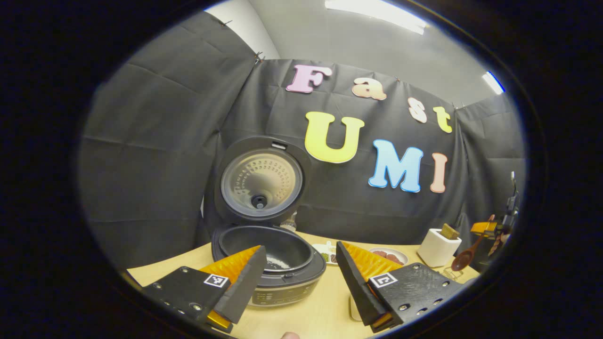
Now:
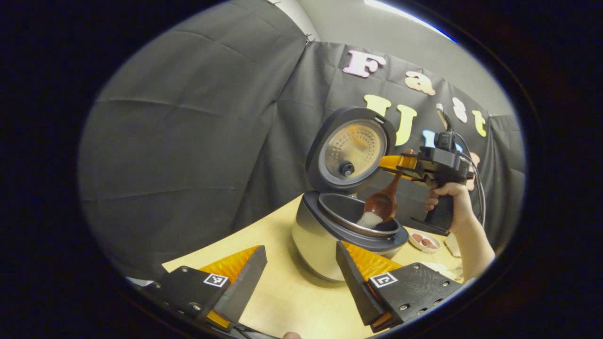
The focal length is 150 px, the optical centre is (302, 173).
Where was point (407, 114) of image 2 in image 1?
[353, 126]
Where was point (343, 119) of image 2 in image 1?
[235, 153]
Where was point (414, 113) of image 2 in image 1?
[361, 123]
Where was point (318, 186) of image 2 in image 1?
[234, 220]
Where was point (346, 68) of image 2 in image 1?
[289, 86]
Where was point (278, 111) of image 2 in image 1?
[222, 141]
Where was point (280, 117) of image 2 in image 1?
[224, 147]
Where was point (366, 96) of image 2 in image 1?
[308, 113]
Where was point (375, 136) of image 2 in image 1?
[285, 163]
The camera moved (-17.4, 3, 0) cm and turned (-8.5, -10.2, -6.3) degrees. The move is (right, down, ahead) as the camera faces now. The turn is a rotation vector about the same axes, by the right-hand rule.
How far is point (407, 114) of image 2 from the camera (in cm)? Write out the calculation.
Same point in image 1: (353, 126)
Lens distortion: too large to triangulate
Depth: about 71.0 cm
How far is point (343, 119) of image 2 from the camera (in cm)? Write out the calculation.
Same point in image 1: (235, 153)
Lens distortion: too large to triangulate
Depth: about 30.5 cm
